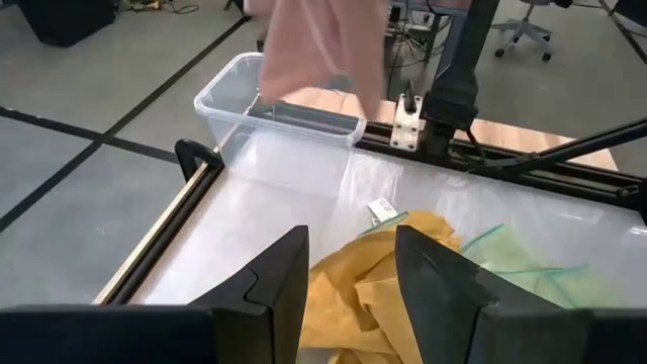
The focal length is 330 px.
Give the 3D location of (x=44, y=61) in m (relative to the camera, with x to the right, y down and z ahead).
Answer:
(-2.151, -0.946, 2.482)

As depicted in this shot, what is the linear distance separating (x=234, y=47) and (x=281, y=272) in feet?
9.85

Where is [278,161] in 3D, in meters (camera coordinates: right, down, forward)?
(-0.075, -0.037, 0.522)

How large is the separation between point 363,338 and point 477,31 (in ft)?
1.48

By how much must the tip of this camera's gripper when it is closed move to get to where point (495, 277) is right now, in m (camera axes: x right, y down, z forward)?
(0.026, 0.001, -0.040)

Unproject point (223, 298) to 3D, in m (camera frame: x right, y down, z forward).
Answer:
(-0.019, 0.021, 0.060)

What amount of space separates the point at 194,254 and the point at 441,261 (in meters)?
0.46

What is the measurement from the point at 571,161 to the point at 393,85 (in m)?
1.80

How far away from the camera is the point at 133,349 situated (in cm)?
3.4

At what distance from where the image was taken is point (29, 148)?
184.2cm

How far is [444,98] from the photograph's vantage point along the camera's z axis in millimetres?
520

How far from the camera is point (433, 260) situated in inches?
3.08

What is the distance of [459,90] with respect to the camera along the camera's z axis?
0.52 metres

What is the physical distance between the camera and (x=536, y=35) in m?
2.79

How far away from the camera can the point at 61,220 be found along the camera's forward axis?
1.52m

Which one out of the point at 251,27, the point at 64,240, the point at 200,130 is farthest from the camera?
the point at 251,27

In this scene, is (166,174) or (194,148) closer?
(194,148)

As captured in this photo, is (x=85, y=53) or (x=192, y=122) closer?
(x=192, y=122)

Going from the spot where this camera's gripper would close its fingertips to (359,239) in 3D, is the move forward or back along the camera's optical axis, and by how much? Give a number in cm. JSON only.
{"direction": "forward", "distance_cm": 28.3}

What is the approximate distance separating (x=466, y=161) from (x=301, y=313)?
584 millimetres

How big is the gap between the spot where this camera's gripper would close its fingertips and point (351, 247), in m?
0.28

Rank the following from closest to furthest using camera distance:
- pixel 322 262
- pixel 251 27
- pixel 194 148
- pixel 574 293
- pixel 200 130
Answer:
pixel 322 262
pixel 574 293
pixel 194 148
pixel 200 130
pixel 251 27

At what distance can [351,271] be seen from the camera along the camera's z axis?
0.38 meters

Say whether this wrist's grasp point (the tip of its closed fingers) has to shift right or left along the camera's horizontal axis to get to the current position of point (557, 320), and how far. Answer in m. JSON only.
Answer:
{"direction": "right", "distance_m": 0.020}

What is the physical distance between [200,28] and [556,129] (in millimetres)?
2945

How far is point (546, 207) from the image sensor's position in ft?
1.84
